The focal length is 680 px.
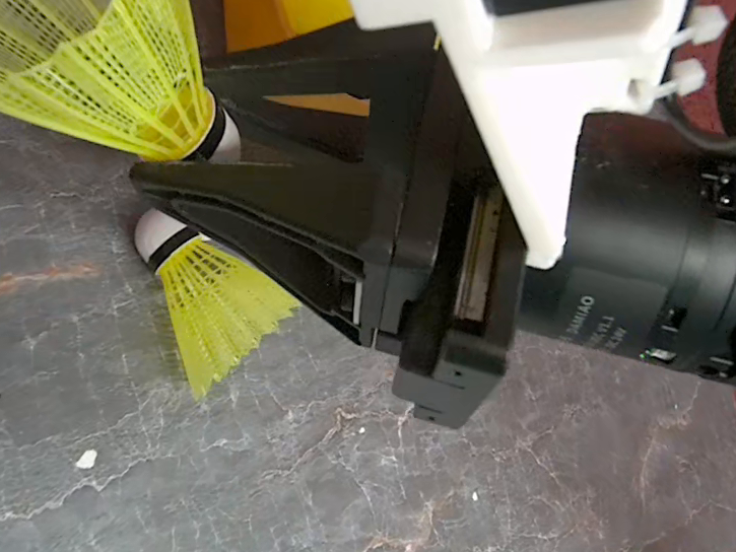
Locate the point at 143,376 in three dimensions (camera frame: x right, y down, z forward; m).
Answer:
(-0.102, 0.042, 0.302)

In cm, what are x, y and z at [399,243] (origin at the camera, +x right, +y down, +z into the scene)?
(0.6, -0.7, 15.0)

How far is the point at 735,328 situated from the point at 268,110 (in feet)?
0.439

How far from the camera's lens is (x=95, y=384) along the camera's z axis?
11.26 inches

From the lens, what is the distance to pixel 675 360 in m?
0.175

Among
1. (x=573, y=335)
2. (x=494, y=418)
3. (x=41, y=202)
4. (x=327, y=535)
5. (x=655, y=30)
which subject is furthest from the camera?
(x=494, y=418)

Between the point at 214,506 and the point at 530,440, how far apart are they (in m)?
0.261

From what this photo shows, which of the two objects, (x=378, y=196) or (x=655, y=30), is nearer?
(x=655, y=30)

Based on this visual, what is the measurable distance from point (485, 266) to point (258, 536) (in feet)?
0.742

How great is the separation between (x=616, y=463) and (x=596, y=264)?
18.08 inches

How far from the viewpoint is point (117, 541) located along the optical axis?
0.280m

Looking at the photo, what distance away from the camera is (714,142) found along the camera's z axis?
0.534 feet

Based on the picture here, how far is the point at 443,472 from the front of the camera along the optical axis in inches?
16.97

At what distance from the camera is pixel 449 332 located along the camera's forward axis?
0.148 meters

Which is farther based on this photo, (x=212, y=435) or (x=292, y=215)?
(x=212, y=435)

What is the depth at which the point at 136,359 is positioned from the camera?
0.301m

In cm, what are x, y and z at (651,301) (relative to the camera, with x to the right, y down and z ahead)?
(6.3, 0.5, 16.5)

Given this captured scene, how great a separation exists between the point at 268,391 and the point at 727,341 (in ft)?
0.751

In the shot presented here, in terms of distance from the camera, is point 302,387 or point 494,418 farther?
point 494,418

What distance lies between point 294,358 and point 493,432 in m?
0.171

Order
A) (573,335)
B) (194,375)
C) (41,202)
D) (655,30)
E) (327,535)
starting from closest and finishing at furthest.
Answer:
(655,30) < (573,335) < (41,202) < (194,375) < (327,535)

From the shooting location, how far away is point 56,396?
0.895ft

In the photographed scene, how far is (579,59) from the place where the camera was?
0.107 m
